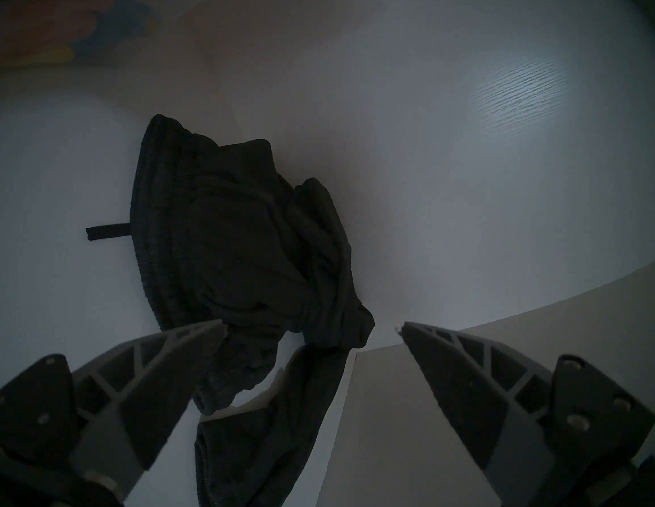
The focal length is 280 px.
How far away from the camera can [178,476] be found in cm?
16.1

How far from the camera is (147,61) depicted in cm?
27.0

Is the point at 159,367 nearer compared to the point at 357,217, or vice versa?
the point at 159,367

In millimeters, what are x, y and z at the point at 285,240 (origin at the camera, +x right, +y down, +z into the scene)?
(-43, -14, 282)

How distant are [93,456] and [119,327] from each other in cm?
14.9

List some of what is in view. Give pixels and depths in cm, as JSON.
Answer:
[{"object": "clothing", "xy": [234, 237], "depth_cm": 21.8}]

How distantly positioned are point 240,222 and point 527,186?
365 mm

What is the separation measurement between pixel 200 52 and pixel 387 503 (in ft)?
2.107

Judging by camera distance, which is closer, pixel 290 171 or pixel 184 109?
pixel 184 109

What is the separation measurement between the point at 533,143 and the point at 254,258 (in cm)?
37.0

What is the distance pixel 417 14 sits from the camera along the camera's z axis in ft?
0.981

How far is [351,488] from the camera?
286mm

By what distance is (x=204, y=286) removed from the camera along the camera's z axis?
0.205 metres

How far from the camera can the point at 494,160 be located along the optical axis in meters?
0.343

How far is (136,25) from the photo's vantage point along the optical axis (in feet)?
0.632

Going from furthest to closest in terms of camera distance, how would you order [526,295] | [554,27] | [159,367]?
[526,295] > [554,27] > [159,367]

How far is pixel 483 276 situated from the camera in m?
0.405

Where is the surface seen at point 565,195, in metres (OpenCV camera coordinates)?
(0.321, -0.077, 0.331)
